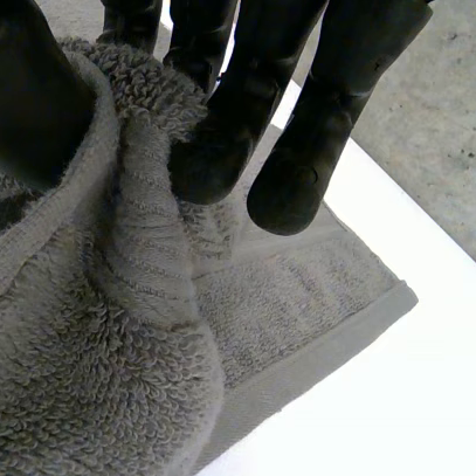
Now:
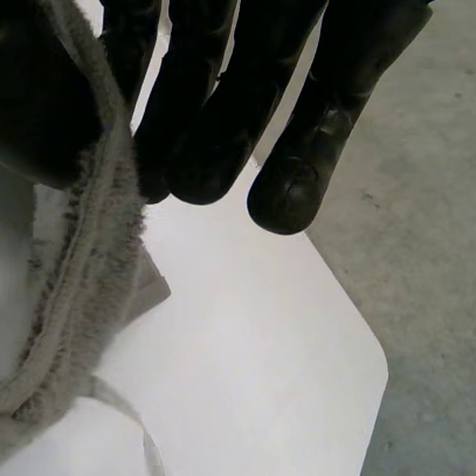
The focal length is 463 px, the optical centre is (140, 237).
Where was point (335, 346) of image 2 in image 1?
out of view
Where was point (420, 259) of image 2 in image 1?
out of view
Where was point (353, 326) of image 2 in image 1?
out of view
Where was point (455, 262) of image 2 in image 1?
out of view
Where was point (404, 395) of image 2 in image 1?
out of view
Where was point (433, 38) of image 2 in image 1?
out of view
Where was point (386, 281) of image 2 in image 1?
out of view
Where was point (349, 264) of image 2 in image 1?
out of view
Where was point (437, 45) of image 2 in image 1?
out of view
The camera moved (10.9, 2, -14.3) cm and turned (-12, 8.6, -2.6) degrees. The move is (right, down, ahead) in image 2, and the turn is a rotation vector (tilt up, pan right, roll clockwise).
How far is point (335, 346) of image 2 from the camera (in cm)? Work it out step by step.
Same point in image 1: out of view, so can't triangulate
Depth ≈ 62.5 cm
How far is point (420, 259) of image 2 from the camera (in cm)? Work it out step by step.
Same point in image 1: out of view, so can't triangulate
Depth ≈ 64.1 cm
